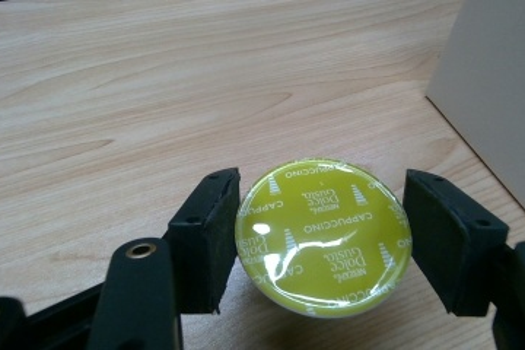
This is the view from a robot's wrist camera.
1. How wide is the yellow-green foil lid located at (323, 231), for grasping purposes in millimetres?
46
